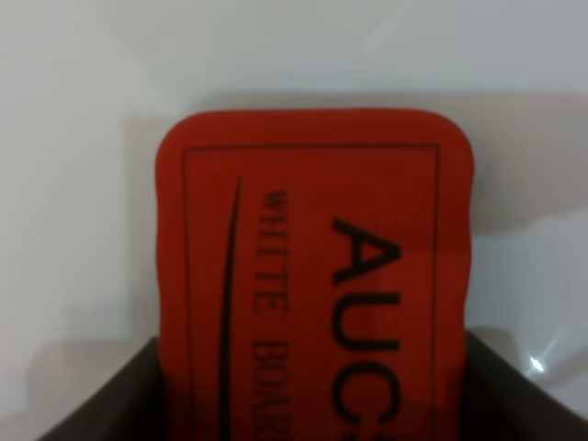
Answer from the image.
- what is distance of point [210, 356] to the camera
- 3.8 inches
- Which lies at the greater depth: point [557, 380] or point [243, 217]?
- point [557, 380]
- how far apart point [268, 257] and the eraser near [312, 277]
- 0.3 inches
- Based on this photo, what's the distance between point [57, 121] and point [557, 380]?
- 4.7 inches
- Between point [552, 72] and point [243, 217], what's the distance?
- 2.7 inches
